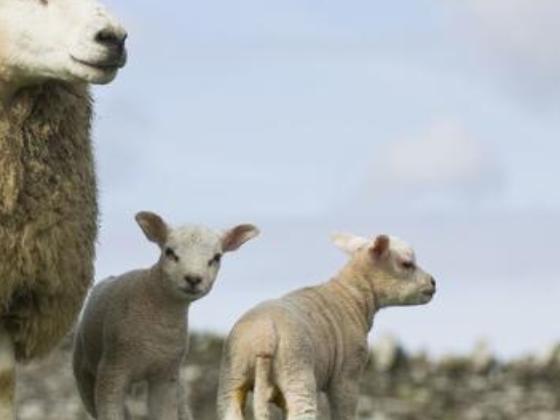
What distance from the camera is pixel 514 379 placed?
1795 inches

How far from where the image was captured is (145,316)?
18.2 m

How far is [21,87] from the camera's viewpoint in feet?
59.9

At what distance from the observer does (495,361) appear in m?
46.0

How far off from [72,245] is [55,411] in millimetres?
22721

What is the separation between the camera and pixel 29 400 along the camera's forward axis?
4195cm

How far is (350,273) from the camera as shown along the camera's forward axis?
753 inches

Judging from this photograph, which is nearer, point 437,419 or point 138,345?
point 138,345

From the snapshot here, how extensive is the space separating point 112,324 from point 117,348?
0.45ft

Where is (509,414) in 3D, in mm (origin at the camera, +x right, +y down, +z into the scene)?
(2723, 2421, 42419)

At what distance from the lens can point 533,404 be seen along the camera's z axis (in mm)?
43458

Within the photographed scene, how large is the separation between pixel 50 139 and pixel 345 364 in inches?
75.5

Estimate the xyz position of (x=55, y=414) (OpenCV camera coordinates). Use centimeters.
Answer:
(-257, 234, 4080)

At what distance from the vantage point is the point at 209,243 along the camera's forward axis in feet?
58.9

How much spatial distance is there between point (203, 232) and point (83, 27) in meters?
1.47

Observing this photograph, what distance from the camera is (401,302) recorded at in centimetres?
1935

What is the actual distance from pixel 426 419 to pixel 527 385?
164 inches

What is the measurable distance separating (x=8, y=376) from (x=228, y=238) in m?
1.36

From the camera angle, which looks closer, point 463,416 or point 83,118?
point 83,118

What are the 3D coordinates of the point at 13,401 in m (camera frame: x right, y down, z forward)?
(-1.41, 1.01, 18.87)
